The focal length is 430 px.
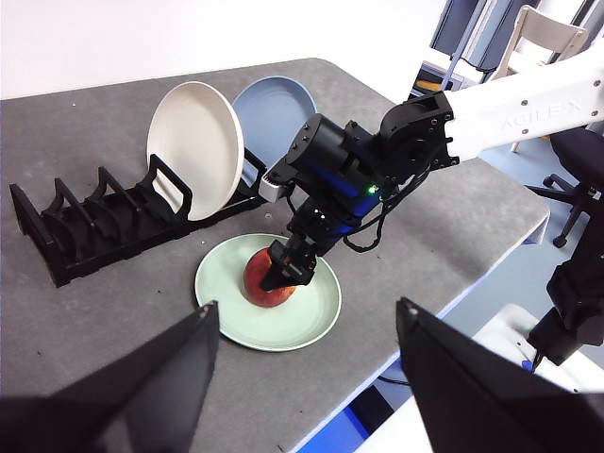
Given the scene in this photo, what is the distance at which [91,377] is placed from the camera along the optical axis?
0.087 meters

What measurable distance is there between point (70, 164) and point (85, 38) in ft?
0.928

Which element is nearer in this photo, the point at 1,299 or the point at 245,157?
the point at 1,299

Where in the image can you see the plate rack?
[85,223]

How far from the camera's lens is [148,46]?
0.908 meters

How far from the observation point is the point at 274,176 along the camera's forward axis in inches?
18.79

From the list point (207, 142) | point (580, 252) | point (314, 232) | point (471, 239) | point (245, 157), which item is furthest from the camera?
point (471, 239)

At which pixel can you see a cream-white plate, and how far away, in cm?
(193, 142), 65.9 cm

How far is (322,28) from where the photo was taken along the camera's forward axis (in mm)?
1206

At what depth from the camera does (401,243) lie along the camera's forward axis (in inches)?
29.67

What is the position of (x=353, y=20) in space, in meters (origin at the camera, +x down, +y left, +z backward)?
(-0.612, -0.131, -1.273)

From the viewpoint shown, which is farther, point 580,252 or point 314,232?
point 580,252

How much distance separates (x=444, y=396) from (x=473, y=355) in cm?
1.4

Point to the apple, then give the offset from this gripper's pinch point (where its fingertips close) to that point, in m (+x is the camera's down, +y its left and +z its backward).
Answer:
(257,289), offset (0.054, 0.068, -0.427)

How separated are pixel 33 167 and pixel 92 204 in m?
0.155

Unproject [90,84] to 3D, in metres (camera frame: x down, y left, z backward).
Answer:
(-0.290, 0.444, -0.874)

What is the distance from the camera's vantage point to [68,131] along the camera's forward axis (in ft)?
2.481

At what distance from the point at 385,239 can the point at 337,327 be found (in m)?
0.220

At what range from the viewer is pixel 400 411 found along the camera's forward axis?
0.529 meters

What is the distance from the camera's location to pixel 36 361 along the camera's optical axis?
46.5 centimetres

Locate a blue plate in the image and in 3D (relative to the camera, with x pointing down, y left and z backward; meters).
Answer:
[278, 109], at (-0.203, 0.052, -0.736)
